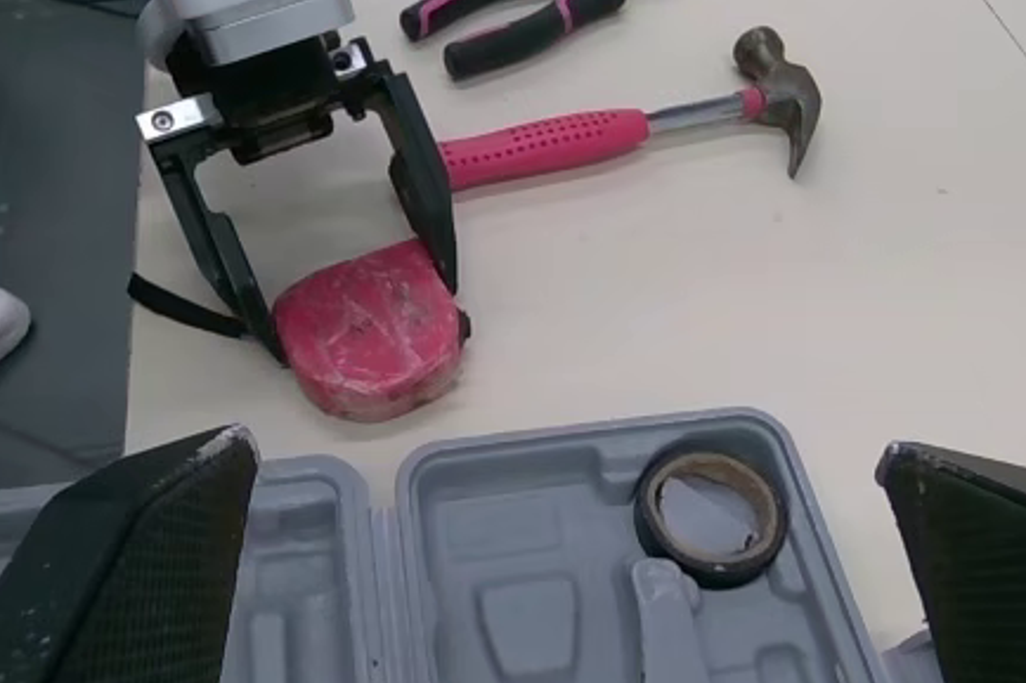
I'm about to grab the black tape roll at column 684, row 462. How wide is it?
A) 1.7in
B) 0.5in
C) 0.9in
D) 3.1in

A) 1.7in

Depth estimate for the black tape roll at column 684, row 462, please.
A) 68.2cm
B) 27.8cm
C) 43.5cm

B) 27.8cm

